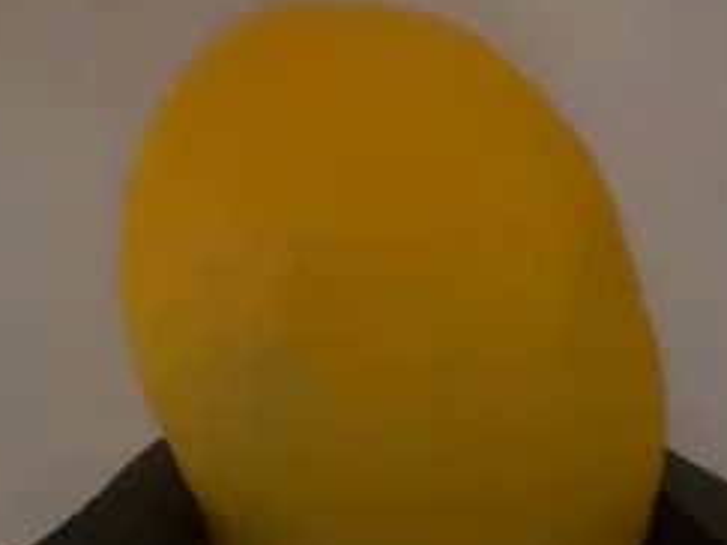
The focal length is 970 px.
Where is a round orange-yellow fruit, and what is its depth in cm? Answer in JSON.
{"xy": [396, 342], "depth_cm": 8.3}
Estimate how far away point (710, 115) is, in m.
0.17
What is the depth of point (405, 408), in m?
0.08
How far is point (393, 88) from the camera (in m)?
0.09
